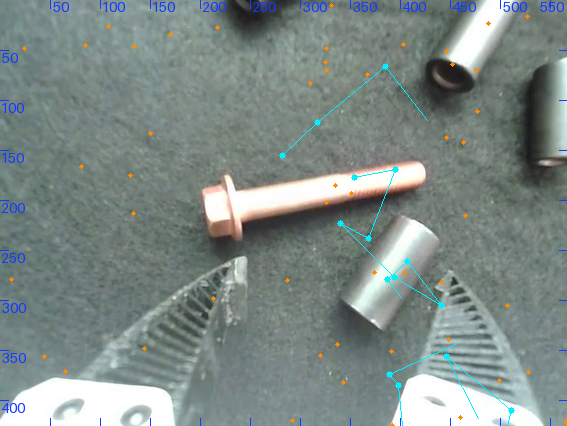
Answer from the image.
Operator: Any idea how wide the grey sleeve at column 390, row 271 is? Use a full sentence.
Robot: The grey sleeve at column 390, row 271 is approximately 1.9 centimeters in width.
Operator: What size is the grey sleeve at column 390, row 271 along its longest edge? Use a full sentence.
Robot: The estimate for the length of the grey sleeve at column 390, row 271 is 3.9 centimeters.
